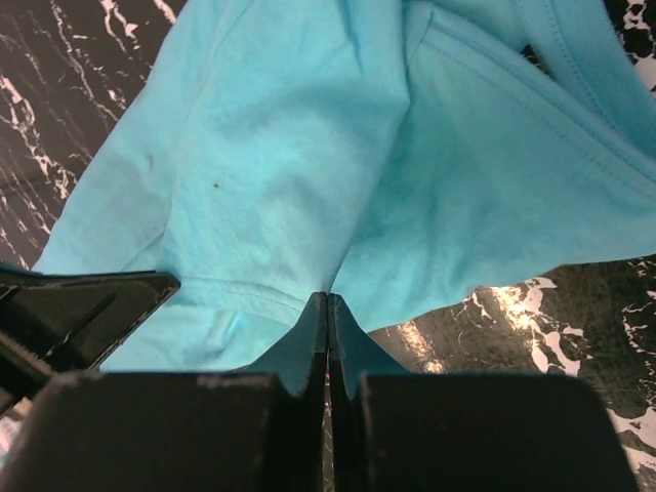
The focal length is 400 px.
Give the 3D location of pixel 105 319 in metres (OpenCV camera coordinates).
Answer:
(-0.134, 0.041, 0.236)

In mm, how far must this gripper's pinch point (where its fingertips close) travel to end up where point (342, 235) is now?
49

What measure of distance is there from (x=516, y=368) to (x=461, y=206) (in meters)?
0.092

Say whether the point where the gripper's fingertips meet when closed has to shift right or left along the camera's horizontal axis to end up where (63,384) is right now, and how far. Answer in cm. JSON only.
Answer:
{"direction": "left", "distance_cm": 2.1}

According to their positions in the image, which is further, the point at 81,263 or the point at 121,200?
the point at 81,263

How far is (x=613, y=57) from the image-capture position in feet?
0.429

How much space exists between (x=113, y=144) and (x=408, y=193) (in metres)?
0.228

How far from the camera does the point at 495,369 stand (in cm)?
20.9

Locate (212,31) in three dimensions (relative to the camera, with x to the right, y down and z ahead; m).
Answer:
(-0.058, -0.107, 0.195)

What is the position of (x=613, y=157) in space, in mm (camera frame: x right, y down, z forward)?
(91, -30, 128)

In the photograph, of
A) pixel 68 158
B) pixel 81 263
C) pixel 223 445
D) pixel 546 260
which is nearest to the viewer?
pixel 223 445

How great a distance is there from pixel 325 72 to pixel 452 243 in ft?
0.312

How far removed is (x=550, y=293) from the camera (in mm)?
178

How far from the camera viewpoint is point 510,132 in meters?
0.147

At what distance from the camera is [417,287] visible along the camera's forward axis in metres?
0.205

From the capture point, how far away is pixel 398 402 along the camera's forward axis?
0.033m

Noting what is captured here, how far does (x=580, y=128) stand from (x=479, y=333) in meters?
0.112

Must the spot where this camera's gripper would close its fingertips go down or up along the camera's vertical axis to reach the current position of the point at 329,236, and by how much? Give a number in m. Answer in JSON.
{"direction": "up", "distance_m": 0.026}

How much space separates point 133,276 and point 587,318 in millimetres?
243

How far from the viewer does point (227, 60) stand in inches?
7.48

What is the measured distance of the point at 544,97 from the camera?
13.6 cm

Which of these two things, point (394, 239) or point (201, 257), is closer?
point (394, 239)

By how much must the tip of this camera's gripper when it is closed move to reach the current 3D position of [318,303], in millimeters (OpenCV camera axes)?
(-3, -2, -19)

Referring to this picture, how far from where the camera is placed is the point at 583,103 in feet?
0.452

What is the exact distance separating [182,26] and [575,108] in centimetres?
18.6

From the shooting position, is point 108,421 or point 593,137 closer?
point 108,421

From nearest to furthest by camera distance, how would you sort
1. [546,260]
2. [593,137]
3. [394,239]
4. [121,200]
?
[593,137], [546,260], [394,239], [121,200]
